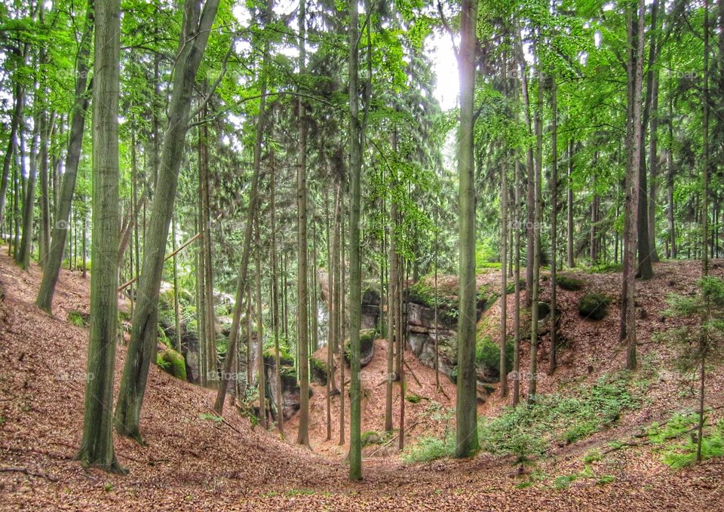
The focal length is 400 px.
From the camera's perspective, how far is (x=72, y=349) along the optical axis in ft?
30.7

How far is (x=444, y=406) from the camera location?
16.0 m

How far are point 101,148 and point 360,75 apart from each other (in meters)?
5.68

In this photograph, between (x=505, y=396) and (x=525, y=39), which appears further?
(x=505, y=396)

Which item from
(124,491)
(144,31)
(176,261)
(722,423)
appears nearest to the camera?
(124,491)

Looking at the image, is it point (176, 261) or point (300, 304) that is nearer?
point (300, 304)

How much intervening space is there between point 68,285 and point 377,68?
48.2 ft

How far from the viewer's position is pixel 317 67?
8969mm

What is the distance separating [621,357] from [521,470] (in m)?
6.50

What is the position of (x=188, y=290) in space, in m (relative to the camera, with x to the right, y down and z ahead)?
(-11.29, 2.25, 25.69)

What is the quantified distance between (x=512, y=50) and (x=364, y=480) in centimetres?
1087

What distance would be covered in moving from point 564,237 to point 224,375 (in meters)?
20.1

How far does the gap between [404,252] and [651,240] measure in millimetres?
12017

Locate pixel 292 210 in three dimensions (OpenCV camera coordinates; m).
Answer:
(-2.67, -1.73, 15.12)

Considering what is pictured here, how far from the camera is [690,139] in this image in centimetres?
1098

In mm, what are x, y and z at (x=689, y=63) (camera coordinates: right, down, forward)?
(9867, -5791, 11914)

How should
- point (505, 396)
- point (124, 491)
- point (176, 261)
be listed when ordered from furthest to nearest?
point (176, 261), point (505, 396), point (124, 491)

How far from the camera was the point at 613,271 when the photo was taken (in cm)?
1584

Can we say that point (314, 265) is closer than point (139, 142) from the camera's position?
No

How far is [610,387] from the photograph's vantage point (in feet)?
31.6

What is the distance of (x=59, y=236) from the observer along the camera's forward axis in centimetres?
985

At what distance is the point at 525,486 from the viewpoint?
5719 mm

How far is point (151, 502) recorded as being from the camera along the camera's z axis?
15.7 ft
